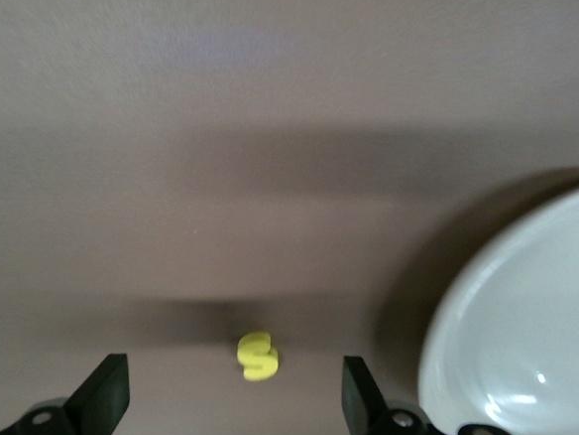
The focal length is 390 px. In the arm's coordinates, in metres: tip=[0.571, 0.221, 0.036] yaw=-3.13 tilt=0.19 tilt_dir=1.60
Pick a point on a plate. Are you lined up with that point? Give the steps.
Plate: at (501, 359)
Where the gripper would land: (242, 317)
Gap right in the image ≈ 0.139 m
Gap up in the image ≈ -0.025 m
Image right, in the arm's axes = (cos(yaw), sin(yaw)) = (cos(-3.13), sin(-3.13)) = (-1.000, -0.012)
Image up, in the arm's axes = (-sin(yaw), cos(yaw)) = (0.012, -1.000)
Move = gap right × image right + gap up × image up = 0.139 × (-1.000, -0.012) + (-0.025) × (0.012, -1.000) = (-0.139, 0.023) m
Target = tip + move = (0.571, 0.221) + (-0.139, 0.023) = (0.432, 0.244) m
Distance to move = √((-0.139)² + 0.023²) = 0.141 m
Lined up (within 0.02 m)? 0.141 ≥ 0.02, so no
